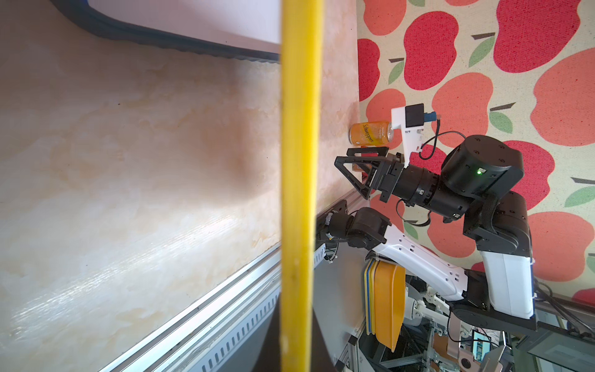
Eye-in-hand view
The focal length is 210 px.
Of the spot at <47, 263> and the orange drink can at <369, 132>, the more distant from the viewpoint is the orange drink can at <369, 132>.
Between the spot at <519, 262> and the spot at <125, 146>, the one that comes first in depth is the spot at <125, 146>.
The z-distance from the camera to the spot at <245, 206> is 0.36 metres.
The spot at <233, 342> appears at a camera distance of 0.36 metres.
